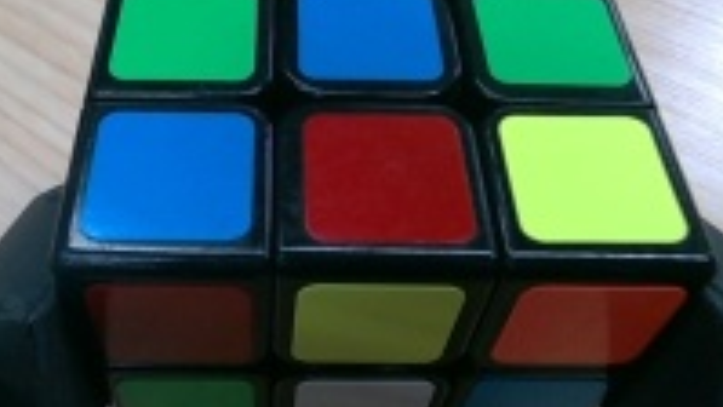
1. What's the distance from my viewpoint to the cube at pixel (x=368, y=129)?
The cube at pixel (x=368, y=129) has a depth from the camera of 6.8 cm.
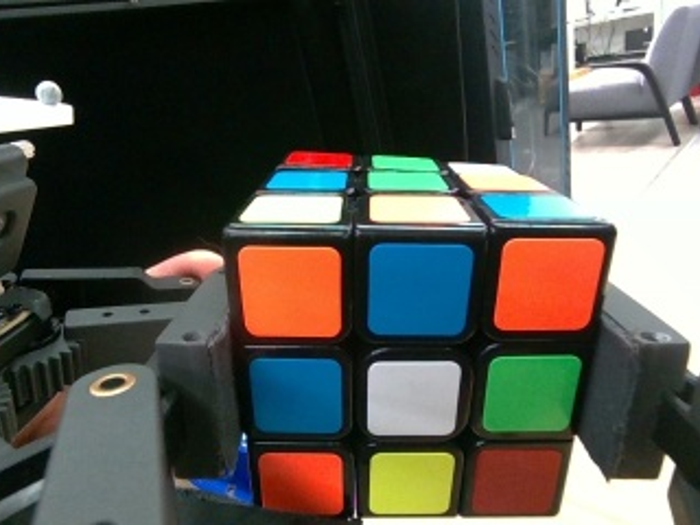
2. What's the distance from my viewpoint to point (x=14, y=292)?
Point (x=14, y=292) has a depth from the camera of 13.5 cm.
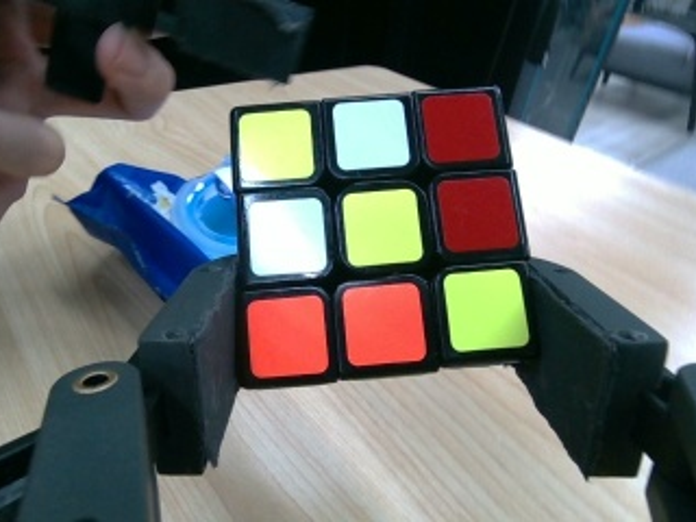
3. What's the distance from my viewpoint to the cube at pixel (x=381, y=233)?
The cube at pixel (x=381, y=233) has a depth from the camera of 9.8 cm.
